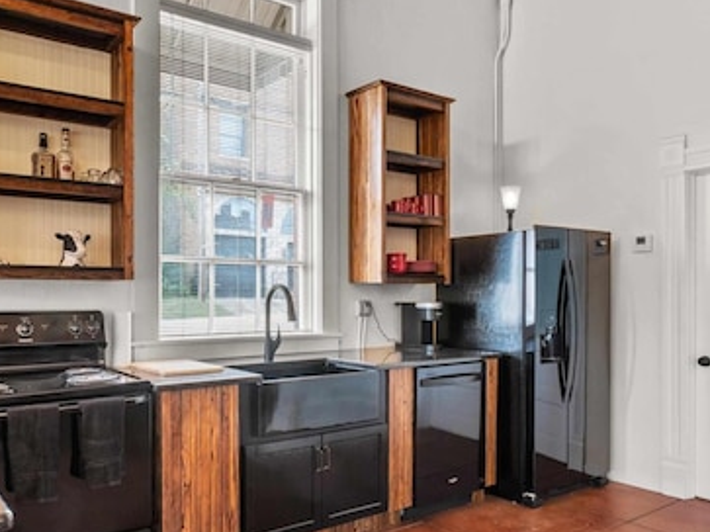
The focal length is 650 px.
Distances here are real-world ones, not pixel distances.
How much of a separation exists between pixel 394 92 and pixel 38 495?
118 inches

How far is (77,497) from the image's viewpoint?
2.32m

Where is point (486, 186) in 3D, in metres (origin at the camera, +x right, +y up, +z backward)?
(0.96, 0.59, -5.12)

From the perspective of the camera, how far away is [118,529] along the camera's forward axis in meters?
2.44

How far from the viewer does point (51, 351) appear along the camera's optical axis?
288 cm

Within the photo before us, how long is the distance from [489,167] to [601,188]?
0.85 m

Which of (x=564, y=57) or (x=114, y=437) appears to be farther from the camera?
(x=564, y=57)

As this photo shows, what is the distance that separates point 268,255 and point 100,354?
4.04 ft

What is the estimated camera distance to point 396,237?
448 centimetres

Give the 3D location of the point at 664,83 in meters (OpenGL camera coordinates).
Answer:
(1.88, 1.12, -4.35)

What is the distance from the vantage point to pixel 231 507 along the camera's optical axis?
2.79m

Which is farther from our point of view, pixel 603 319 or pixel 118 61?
pixel 603 319

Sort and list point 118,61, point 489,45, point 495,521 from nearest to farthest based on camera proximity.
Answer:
1. point 118,61
2. point 495,521
3. point 489,45

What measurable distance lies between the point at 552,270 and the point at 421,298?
90 centimetres

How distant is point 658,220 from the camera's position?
433 centimetres

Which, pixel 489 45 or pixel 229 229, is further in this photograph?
pixel 489 45

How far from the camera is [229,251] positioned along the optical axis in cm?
373

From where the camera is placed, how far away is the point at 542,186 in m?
4.96

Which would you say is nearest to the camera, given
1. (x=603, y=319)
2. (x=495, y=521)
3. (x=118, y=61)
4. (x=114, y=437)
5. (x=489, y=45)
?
(x=114, y=437)

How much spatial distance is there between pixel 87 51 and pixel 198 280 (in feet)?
4.27

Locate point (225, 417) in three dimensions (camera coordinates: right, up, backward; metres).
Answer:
(-0.57, -0.66, -2.78)

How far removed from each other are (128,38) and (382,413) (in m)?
2.23

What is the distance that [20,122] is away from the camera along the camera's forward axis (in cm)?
292
